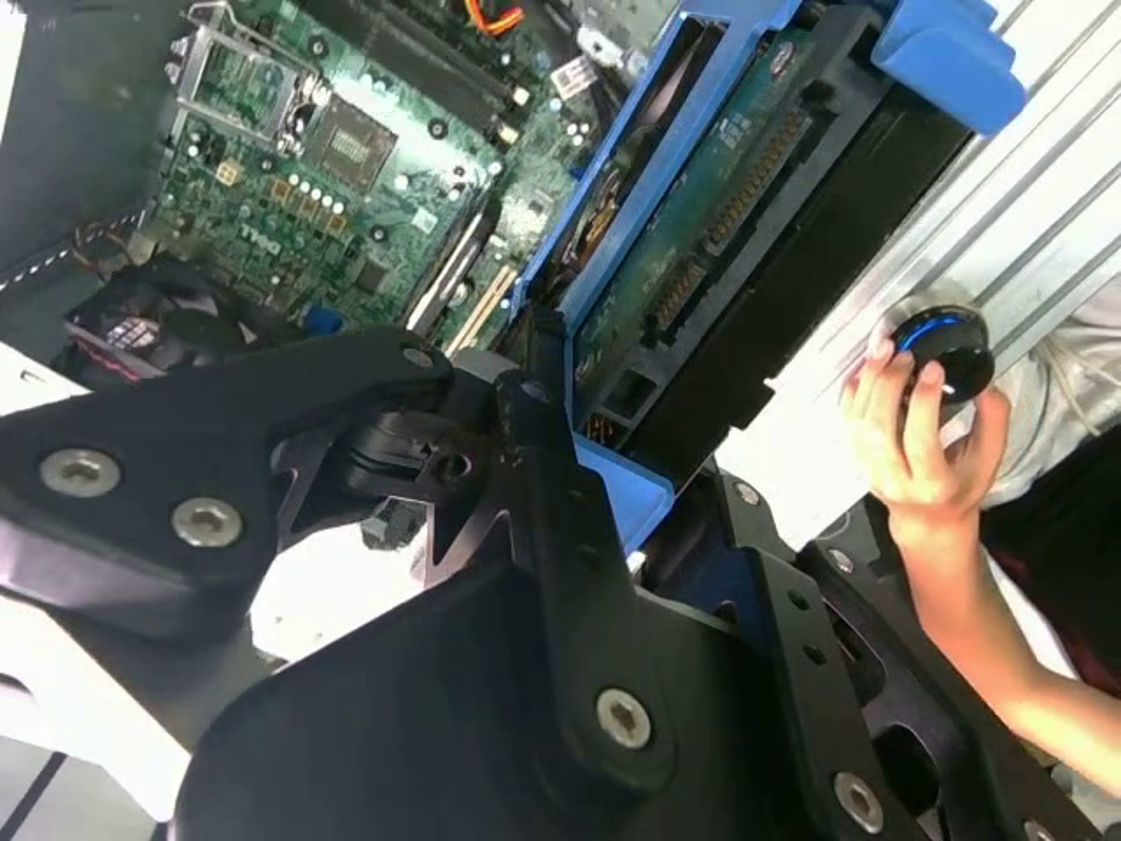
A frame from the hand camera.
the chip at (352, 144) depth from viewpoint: 15.8in.
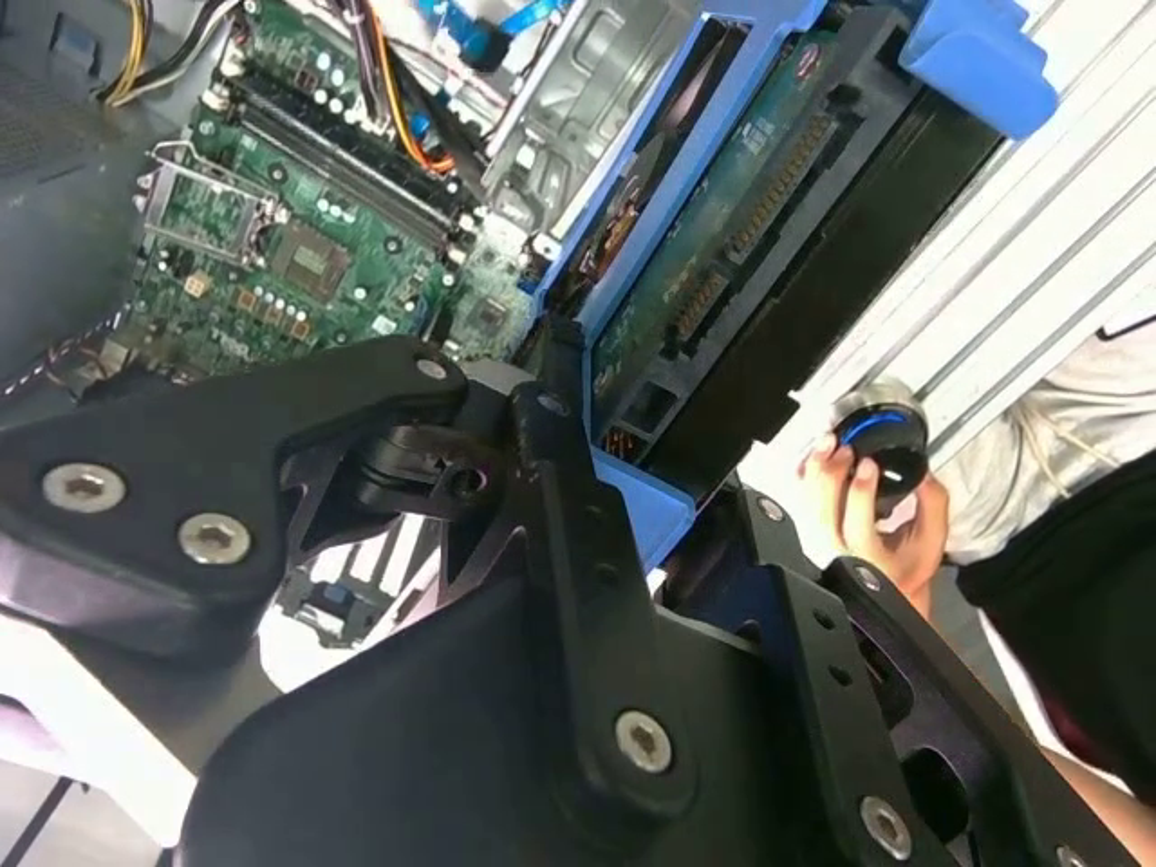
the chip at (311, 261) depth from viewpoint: 17.2in.
